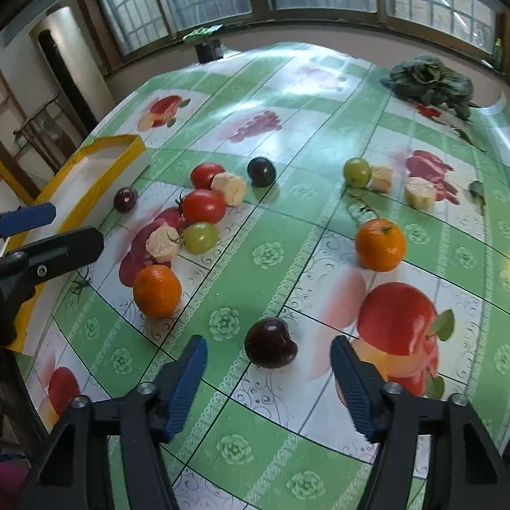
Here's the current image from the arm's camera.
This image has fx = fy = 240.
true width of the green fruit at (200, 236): 27 mm
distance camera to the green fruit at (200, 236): 171 mm
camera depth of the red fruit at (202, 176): 198 mm
